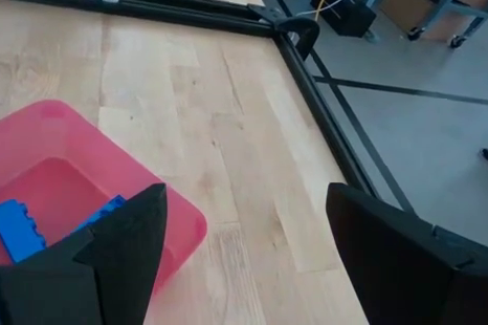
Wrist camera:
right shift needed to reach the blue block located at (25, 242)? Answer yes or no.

no

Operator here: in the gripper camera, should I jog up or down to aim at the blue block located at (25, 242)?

down

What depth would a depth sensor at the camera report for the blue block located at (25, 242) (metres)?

0.242 m

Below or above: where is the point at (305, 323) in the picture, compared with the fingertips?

below

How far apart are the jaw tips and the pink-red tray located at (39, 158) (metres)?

0.274 m

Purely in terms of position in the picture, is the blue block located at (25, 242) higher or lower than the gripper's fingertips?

lower

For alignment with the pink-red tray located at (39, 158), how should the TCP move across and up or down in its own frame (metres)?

left: 0.177 m, then down: 0.074 m

